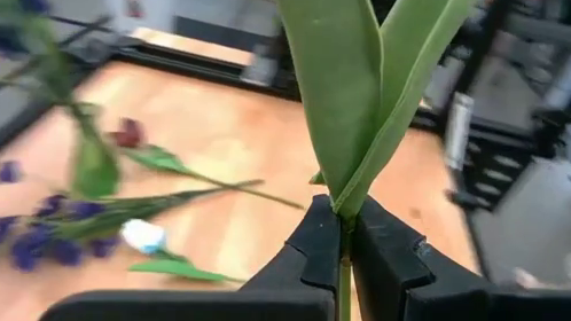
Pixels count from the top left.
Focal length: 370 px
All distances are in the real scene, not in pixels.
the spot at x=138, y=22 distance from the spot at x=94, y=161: 85.0 inches.
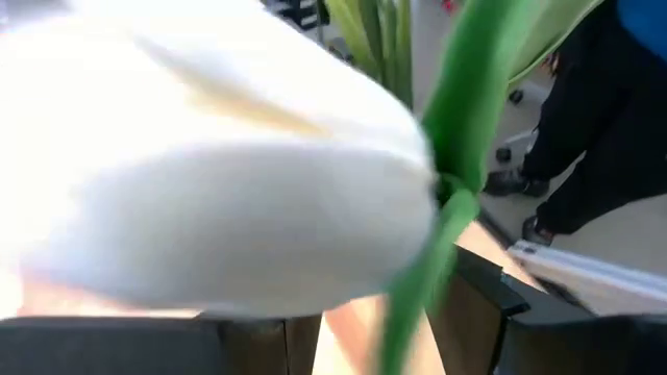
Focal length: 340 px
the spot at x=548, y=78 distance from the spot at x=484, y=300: 81.6 inches.
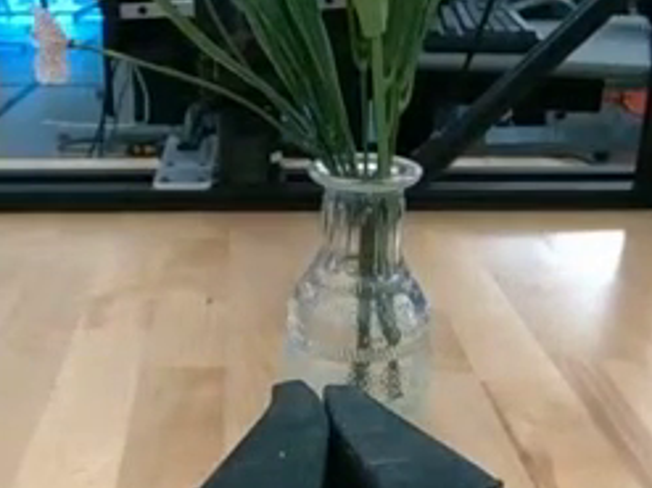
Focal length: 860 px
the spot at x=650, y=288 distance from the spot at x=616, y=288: 0.9 inches.
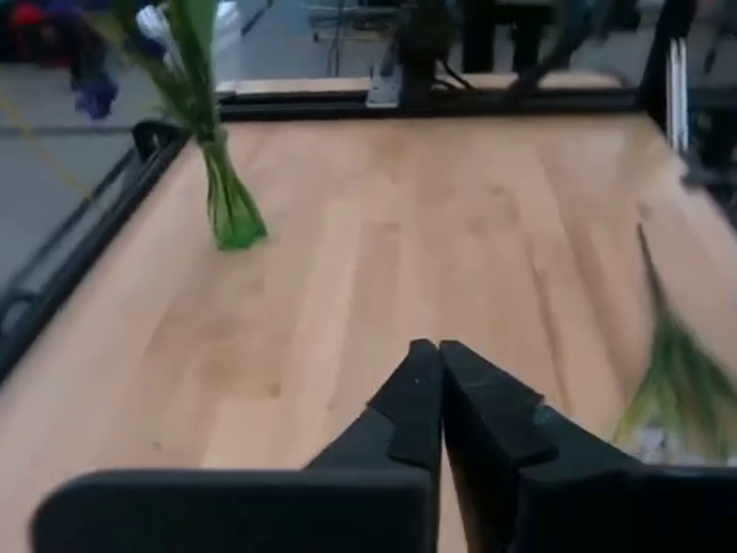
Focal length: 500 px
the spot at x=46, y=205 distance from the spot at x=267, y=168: 82.2 inches.
